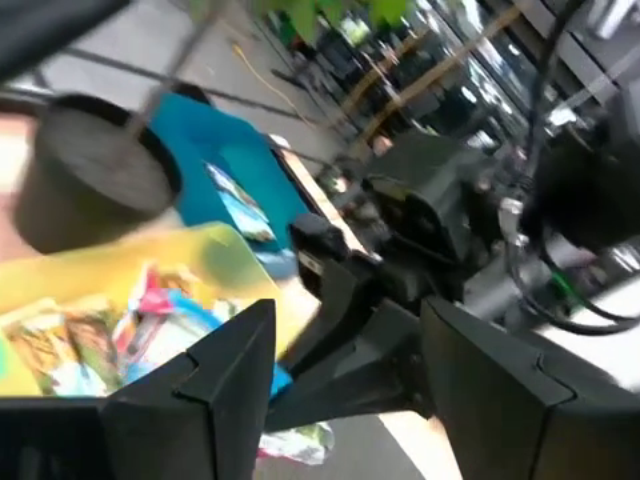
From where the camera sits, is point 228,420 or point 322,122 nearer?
point 228,420

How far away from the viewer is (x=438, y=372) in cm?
9.4

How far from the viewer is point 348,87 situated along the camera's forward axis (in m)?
4.34

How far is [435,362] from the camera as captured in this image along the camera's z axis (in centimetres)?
9.5

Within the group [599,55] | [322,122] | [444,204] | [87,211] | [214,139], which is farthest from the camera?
[322,122]

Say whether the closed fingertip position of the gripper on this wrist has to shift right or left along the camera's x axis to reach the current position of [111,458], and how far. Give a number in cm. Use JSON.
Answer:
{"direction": "left", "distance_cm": 2.5}

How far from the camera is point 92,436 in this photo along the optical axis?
34 millimetres

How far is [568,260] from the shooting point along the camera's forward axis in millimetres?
222

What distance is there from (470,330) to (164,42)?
11.973ft

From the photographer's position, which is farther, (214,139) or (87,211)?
(214,139)

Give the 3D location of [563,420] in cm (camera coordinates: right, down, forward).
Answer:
(3.2, 2.3, 5.6)

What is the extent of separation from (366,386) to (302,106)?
432.0 cm

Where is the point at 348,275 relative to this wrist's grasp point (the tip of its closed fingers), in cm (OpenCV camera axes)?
(0.6, -0.3, 10.5)

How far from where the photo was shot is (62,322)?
297mm

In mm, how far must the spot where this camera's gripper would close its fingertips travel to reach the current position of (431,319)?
21

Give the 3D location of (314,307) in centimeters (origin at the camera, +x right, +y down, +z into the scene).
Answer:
(-0.9, 9.6, 61.4)

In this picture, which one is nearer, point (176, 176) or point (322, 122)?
point (176, 176)

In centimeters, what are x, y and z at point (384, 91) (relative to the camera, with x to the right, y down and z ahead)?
(61.4, -141.8, 414.5)

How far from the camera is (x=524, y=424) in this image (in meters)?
0.06

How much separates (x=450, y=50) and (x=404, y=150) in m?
4.24

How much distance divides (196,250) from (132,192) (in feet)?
0.37

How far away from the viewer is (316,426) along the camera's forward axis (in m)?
0.19

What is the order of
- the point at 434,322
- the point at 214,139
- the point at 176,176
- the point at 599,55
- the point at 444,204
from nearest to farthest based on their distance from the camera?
the point at 434,322 → the point at 444,204 → the point at 176,176 → the point at 214,139 → the point at 599,55

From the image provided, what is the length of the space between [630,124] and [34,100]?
1.589ft

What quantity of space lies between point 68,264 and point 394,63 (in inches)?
168.38

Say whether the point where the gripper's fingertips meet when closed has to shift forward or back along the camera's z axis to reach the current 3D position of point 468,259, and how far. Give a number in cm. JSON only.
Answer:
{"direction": "forward", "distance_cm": 7.7}

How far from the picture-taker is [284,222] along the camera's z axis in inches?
25.34
